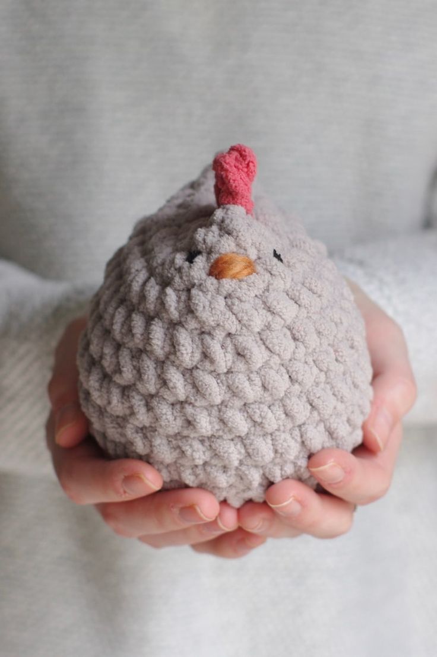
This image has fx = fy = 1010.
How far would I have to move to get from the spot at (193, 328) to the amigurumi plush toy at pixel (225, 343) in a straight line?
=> About 0.6 in
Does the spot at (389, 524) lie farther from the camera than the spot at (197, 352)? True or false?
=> True
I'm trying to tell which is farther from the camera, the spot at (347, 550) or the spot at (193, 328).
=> The spot at (347, 550)
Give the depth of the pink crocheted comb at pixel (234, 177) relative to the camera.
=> About 17.2 in
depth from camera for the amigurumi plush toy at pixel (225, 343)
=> About 16.6 in
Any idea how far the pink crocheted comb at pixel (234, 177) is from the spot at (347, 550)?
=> About 11.1 in
